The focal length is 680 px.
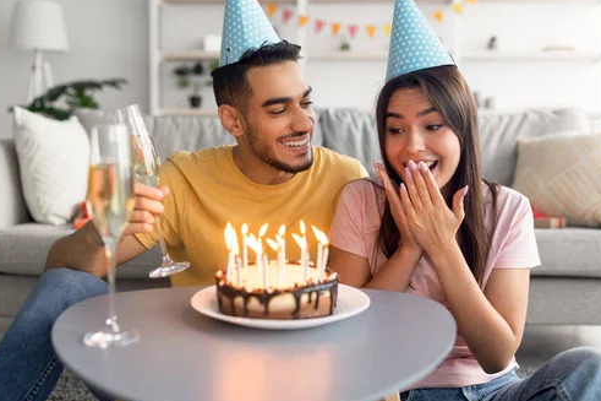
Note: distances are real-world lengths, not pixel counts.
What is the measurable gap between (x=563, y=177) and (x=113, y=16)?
4.06m

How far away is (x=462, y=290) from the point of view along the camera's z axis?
1.15m

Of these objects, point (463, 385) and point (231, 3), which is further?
point (231, 3)

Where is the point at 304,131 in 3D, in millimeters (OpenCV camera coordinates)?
(8, -152, 1509)

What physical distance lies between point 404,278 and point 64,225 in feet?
6.00

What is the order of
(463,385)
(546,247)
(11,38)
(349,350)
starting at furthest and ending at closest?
(11,38), (546,247), (463,385), (349,350)

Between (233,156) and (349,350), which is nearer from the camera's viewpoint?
(349,350)

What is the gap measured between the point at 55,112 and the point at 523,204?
3.82m

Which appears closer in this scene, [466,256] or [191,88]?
[466,256]

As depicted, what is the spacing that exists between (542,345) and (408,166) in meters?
1.70

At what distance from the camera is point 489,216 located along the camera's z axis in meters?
1.33

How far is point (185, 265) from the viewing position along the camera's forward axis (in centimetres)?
138

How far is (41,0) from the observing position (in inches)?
200

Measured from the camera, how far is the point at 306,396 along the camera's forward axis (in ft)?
2.23

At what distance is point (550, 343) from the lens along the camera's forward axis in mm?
2674

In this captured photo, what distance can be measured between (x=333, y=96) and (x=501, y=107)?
133 cm

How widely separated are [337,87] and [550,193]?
3006 millimetres

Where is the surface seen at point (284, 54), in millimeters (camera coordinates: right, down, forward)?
(-37, -339, 1583)

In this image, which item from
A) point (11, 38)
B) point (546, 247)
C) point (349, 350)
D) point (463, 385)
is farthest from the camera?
point (11, 38)

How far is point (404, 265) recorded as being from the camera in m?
1.25

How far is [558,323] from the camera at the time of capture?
2403mm

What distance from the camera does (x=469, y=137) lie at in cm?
137

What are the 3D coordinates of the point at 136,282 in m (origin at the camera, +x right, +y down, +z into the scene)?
(-0.60, 0.30, 2.51)
